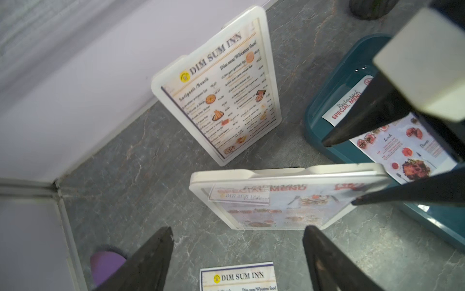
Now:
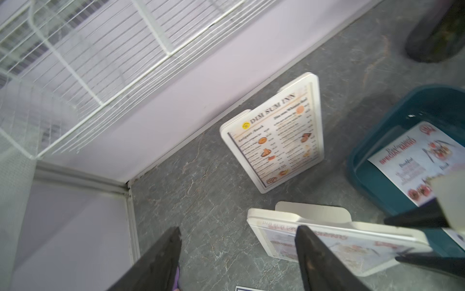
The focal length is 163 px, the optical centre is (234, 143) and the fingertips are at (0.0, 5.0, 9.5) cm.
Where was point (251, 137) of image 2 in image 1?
[195, 94]
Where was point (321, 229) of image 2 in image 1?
[278, 181]
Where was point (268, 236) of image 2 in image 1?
[224, 207]
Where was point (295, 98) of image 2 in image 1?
[242, 40]
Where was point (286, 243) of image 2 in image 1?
[245, 210]
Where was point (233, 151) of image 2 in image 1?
[175, 115]
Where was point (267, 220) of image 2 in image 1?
[214, 183]
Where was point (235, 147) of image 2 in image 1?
[177, 108]
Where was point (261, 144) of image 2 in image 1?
[210, 104]
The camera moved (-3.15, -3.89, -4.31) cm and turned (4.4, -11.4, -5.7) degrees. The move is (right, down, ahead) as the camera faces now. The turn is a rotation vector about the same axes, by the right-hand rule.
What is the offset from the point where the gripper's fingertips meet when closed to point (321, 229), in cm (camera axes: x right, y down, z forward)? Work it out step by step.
Match in image 1: (278, 181)
Lens distortion: small, but non-square pixels can throw off triangulation
Depth ~ 16.9 cm
Right of the camera ~ 9.0 cm
Down from the camera ~ 8.3 cm
From the fingertips = (right, down, depth) - fingertips = (9.0, 8.3, 16.9) - (0.0, 5.0, 9.5) = (9.0, 3.3, 7.4) cm
Between the fingers? no
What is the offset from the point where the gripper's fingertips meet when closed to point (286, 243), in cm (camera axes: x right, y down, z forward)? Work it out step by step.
Match in image 1: (245, 210)
Lens distortion: small
Without the rotation = (245, 210) rotated by (-4.4, 11.4, 5.7) degrees = (272, 230)
Parallax in x = 272 - 286 = -14 px
Pixels from centre = 272 - 234 = 38 px
Depth = (focal length * move right - pixels from centre * move ahead) / parallax = (163 * (-3.15) - 38 * (-4.31)) / (-14) = (-513.45 - (-163.78)) / (-14) = -349.67 / (-14) = 25.0 cm
Right of the camera ~ 7.9 cm
Down from the camera ~ 14.4 cm
From the fingertips = (right, down, depth) - fingertips = (7.9, 14.4, 25.0) - (0.0, 5.0, 9.5) = (7.9, 9.4, 15.5) cm
Between the fingers? no
